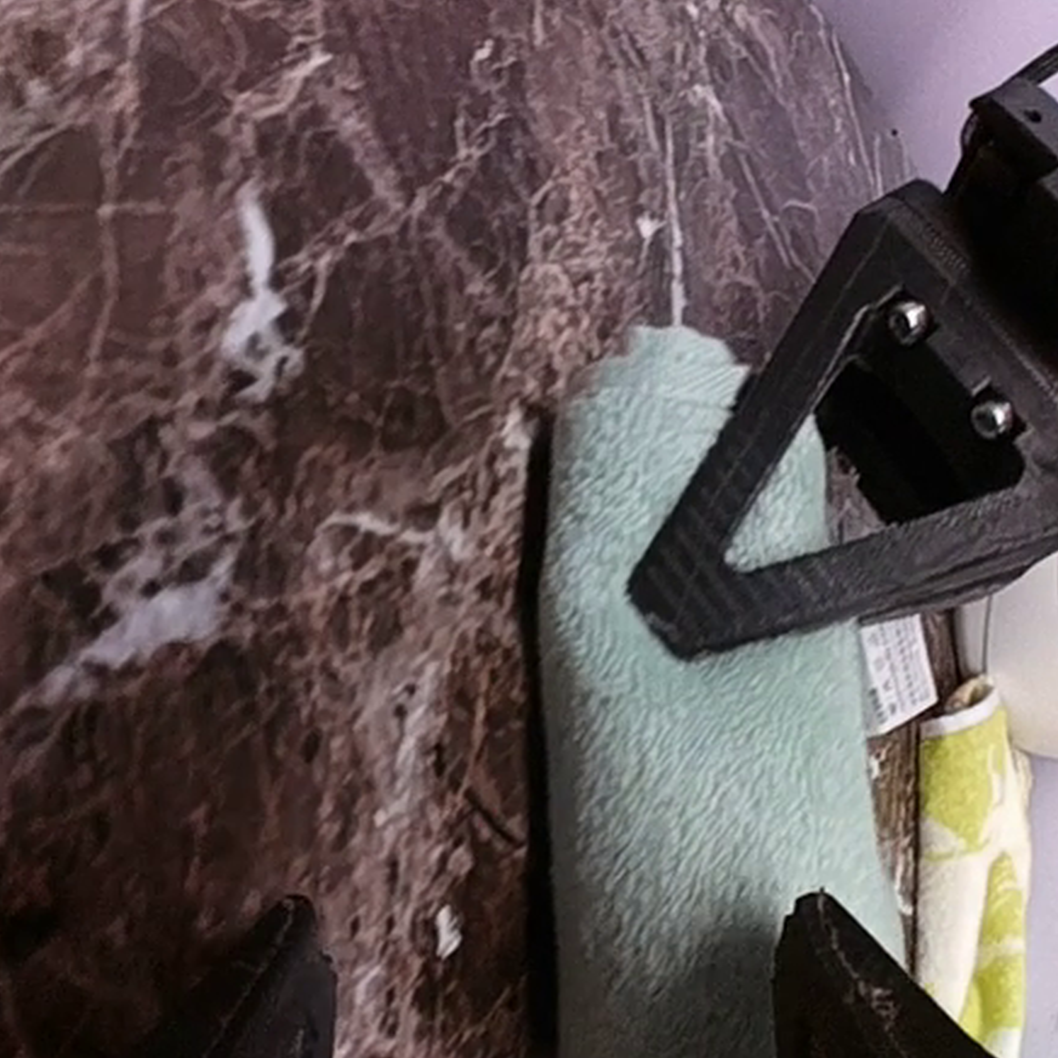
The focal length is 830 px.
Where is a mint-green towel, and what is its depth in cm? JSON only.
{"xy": [707, 782], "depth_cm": 11.5}
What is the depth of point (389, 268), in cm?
12.9
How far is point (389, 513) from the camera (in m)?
0.123
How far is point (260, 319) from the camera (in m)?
0.109
